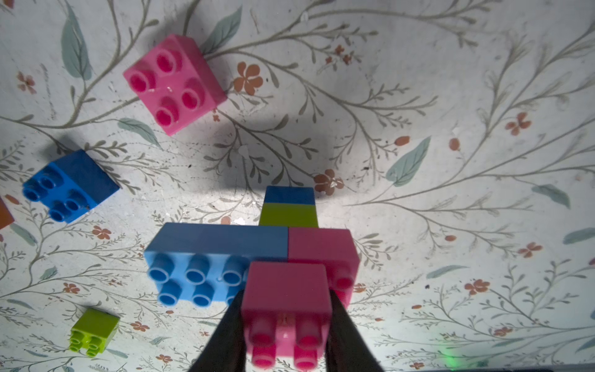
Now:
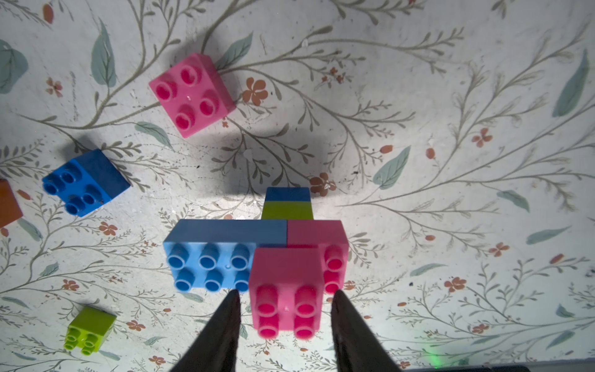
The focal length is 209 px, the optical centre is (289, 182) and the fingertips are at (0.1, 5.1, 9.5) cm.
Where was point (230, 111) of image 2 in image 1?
[220, 103]
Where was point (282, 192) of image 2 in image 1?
[282, 193]
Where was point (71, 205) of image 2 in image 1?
[55, 212]
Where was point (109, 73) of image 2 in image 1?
[83, 63]
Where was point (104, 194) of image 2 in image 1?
[89, 199]
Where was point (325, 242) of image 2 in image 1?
[332, 257]
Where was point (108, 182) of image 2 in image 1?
[96, 185]
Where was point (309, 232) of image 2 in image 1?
[313, 243]
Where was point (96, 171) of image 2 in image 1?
[81, 174]
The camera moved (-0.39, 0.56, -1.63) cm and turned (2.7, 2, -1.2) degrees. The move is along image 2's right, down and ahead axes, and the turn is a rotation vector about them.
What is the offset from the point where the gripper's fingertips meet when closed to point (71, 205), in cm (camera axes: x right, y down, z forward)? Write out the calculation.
In image 1: (55, 212)
Lens distortion: small
Without the rotation = (55, 212) rotated by (-2.7, -2, 1.2) degrees = (35, 218)
Parallax in x = 35 - 71 = -36 px
Pixels from centre = 35 - 289 = -254 px
Depth = (focal length * move right - pixels from centre * move ahead) / parallax = (209 * (-0.39) - (-254) * (-1.63)) / (-36) = (-81.51 - 414.02) / (-36) = -495.53 / (-36) = 13.8 cm
Right of the camera = (x - centre x) * depth / focal length = (71 - 289) * 13.8 / 209 = -14.4 cm
Down from the camera = (y - centre y) * depth / focal length = (205 - 182) * 13.8 / 209 = 1.5 cm
From the fingertips = (right, down, depth) - fingertips = (-14.4, 1.5, 13.8) - (0.1, 5.1, 9.5) = (-14.5, -3.6, 4.3) cm
Between the fingers? no
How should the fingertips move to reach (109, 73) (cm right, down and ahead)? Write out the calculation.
In image 1: (83, 63)
Lens distortion: small
Without the rotation = (83, 63) rotated by (-2.7, -2, 1.2) degrees = (76, 67)
Parallax in x = 76 - 109 = -33 px
Pixels from centre = 76 - 289 = -213 px
Depth = (focal length * move right - pixels from centre * move ahead) / parallax = (209 * (-0.39) - (-213) * (-1.63)) / (-33) = (-81.51 - 347.19) / (-33) = -428.7 / (-33) = 13.0 cm
Right of the camera ≈ -11.2 cm
Down from the camera ≈ -6.4 cm
From the fingertips = (right, down, depth) - fingertips = (-11.2, -6.4, 13.0) - (0.1, 5.1, 9.5) = (-11.3, -11.5, 3.5) cm
Between the fingers? no
